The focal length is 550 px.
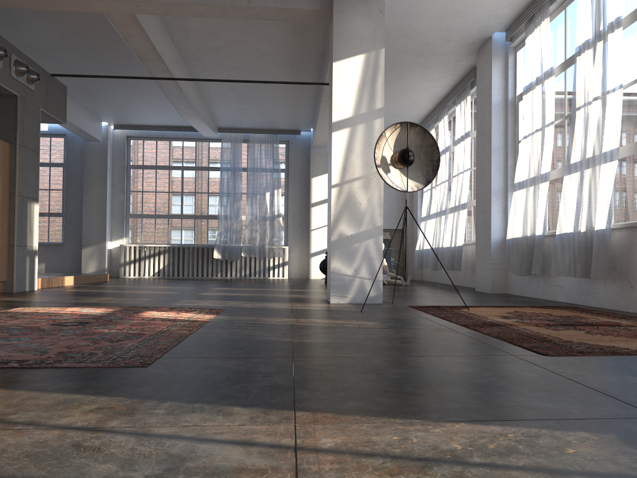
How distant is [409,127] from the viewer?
225 inches

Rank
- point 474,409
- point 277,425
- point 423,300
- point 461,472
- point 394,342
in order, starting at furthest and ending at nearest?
point 423,300 > point 394,342 > point 474,409 > point 277,425 > point 461,472

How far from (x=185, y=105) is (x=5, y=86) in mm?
3818

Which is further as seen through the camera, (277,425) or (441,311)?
(441,311)

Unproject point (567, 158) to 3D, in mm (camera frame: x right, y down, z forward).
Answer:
(2610, -1071, 6372)

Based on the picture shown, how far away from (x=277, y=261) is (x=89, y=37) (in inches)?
286

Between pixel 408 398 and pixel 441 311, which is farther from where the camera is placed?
pixel 441 311

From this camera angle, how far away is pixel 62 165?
14.4m

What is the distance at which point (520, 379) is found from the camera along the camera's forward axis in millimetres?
2197

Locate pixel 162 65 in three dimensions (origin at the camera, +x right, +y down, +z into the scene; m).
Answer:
(-2.80, -2.88, 8.57)

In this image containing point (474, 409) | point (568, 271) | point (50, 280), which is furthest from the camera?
point (50, 280)

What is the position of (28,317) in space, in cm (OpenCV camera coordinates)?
(-237, 50, 416)

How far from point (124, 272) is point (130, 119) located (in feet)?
13.0

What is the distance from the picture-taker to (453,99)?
11.7m

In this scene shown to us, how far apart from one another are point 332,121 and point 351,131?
0.78 feet

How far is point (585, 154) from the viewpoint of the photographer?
607 centimetres

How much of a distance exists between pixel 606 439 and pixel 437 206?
11.0 meters

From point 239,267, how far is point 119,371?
40.5 feet

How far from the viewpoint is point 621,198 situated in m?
5.70

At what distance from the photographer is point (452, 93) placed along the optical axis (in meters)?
11.2

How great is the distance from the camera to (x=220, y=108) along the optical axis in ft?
41.7

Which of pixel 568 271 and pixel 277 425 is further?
pixel 568 271

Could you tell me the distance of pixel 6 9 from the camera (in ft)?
25.4
